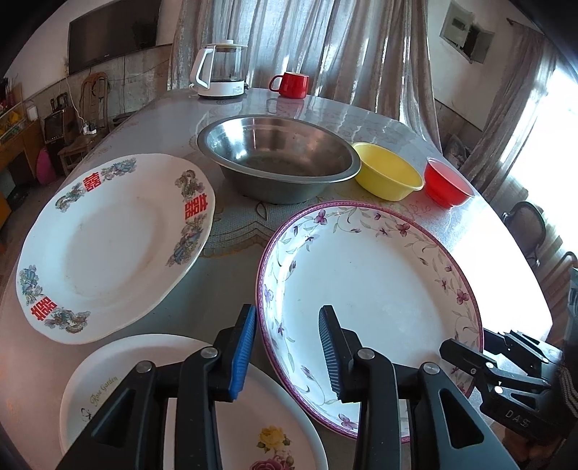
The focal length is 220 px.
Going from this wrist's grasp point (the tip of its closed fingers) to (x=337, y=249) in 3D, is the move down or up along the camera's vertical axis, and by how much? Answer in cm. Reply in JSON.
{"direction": "up", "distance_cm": 3.8}

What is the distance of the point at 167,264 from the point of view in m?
0.12

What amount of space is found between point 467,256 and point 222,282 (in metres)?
0.33

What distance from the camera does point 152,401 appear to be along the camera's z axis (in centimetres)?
5.0

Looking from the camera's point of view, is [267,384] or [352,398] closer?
[352,398]

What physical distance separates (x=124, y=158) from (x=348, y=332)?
0.26 m

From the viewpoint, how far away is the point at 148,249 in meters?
0.15

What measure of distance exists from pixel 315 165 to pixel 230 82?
426 millimetres

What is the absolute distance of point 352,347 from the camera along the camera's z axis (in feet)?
0.27

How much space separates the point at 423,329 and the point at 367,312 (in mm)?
60

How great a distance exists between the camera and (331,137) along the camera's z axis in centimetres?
25.3

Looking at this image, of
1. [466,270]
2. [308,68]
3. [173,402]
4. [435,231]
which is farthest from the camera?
[308,68]

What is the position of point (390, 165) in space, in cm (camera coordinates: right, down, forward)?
(16.4, -14.0, 30.8)

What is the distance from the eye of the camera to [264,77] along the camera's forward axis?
135.3 centimetres

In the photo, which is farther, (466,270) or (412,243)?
(466,270)

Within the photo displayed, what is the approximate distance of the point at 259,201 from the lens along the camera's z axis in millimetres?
223

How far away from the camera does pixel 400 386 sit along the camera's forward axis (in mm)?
62

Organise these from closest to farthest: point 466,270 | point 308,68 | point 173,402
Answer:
point 173,402 < point 466,270 < point 308,68

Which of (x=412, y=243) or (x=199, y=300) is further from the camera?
(x=412, y=243)

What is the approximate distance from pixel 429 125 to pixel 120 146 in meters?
2.24

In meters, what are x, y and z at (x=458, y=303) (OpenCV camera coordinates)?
(0.166, 0.049, 0.164)

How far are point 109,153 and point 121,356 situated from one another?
0.34 metres

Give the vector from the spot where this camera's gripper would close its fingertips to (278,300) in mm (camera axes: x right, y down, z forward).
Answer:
(-6, -2, 18)

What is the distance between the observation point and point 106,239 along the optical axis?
14.8 cm

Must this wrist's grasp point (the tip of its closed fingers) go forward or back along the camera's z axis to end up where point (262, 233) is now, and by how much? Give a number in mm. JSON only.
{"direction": "forward", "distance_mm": 67}

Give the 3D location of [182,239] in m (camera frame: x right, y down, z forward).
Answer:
(-0.071, -0.008, 0.138)

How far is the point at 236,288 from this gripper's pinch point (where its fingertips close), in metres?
0.05
